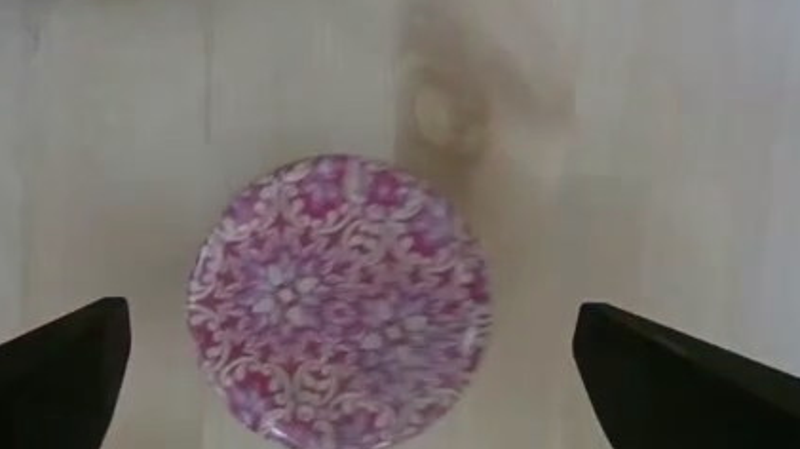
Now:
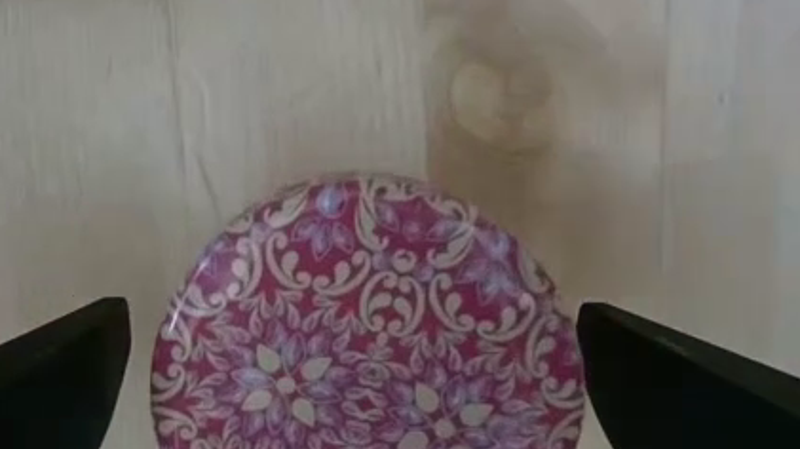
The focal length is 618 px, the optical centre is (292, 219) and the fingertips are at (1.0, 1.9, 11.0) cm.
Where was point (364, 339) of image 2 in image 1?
[343, 266]
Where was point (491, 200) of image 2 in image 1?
[438, 183]
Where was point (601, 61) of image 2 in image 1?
[527, 96]
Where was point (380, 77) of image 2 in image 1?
[364, 91]
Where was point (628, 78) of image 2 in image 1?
[545, 110]
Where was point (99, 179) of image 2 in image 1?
[146, 161]
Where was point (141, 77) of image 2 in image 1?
[182, 76]
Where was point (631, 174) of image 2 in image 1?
[542, 180]
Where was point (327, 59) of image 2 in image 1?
[324, 76]
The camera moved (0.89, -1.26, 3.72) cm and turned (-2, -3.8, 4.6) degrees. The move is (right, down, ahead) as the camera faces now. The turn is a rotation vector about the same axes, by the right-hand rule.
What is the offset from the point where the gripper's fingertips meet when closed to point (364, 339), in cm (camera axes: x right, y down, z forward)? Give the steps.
In image 1: (343, 266)
Lens distortion: small
With the camera's turn undone = (343, 266) rotated by (2, 3.8, -4.6) degrees = (387, 239)
Shift in y = 239 - 339 = -100 px
Pixels from centre = 239 - 219 = 20 px
Depth = (focal length * move down - pixels from centre * move ahead) / shift = (618 * (-1.26) - 20 * 3.72) / (-100) = (-778.68 - 74.4) / (-100) = -853.08 / (-100) = 8.5 cm
Right of the camera = (x - centre x) * depth / focal length = (364 - 292) * 8.5 / 618 = 1.0 cm
Down from the camera = (y - centre y) * depth / focal length = (339 - 219) * 8.5 / 618 = 1.7 cm
From the fingertips = (right, down, depth) - fingertips = (1.0, 1.7, 8.5) - (1.0, 1.9, 11.0) = (0.0, -0.2, -2.5) cm
Between the fingers? maybe
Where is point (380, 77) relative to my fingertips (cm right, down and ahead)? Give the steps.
In image 1: (364, 91)
Lens distortion: small, but the parallax is too slight for a reliable depth
Depth by eye ~ 12.1 cm
Right of the camera = (x - centre x) * depth / focal length = (380 - 292) * 12.1 / 618 = 1.7 cm
Down from the camera = (y - centre y) * depth / focal length = (77 - 219) * 12.1 / 618 = -2.8 cm
From the fingertips = (right, down, depth) - fingertips = (1.7, -2.8, 12.1) - (1.0, 1.9, 11.0) = (0.7, -4.7, 1.1) cm
Between the fingers? no
